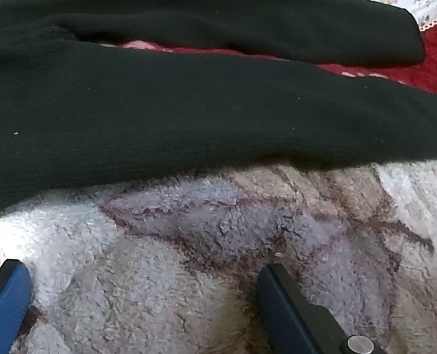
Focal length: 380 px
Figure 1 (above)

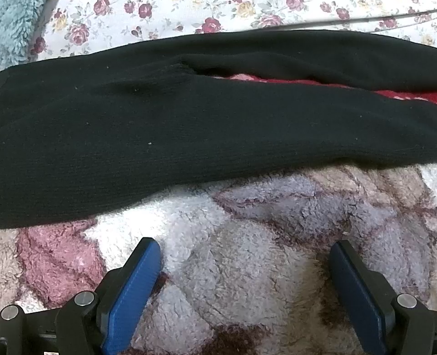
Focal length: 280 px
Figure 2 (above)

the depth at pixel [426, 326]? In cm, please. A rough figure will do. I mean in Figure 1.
Somewhere near 12 cm.
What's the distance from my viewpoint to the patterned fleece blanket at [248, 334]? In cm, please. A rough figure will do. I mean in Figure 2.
Looks like 9 cm.
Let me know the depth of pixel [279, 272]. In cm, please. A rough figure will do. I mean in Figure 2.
Estimated at 11 cm.
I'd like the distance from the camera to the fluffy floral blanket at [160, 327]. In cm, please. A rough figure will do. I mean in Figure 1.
Looks like 11 cm.
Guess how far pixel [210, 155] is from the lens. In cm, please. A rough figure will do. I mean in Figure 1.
Estimated at 15 cm.
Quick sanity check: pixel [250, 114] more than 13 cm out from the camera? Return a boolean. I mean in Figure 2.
true
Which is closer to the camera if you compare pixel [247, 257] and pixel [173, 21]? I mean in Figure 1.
Pretty sure it's pixel [247, 257].
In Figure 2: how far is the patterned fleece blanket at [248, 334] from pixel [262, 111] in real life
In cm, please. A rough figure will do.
Close to 13 cm.
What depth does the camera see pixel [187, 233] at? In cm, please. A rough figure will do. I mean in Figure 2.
Maybe 13 cm.
